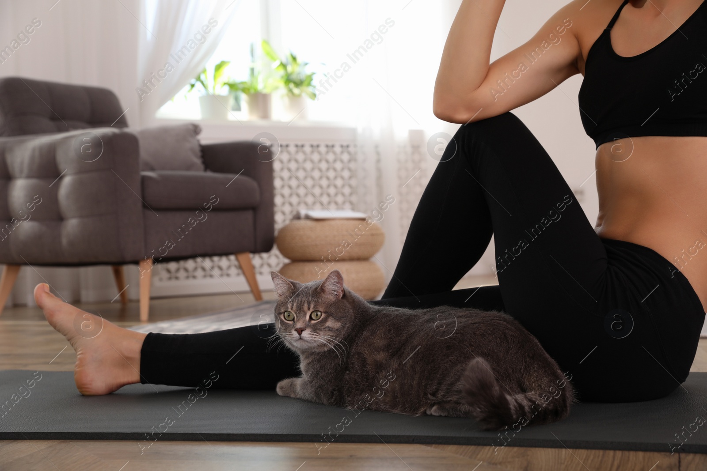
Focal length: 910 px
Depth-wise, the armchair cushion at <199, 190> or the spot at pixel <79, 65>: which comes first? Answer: armchair cushion at <199, 190>
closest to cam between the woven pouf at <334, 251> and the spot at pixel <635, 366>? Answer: spot at pixel <635, 366>
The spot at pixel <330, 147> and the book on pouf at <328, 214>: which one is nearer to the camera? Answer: book on pouf at <328, 214>
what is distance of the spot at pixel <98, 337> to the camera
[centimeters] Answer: 236
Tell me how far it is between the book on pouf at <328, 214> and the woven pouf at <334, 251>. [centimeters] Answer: 19
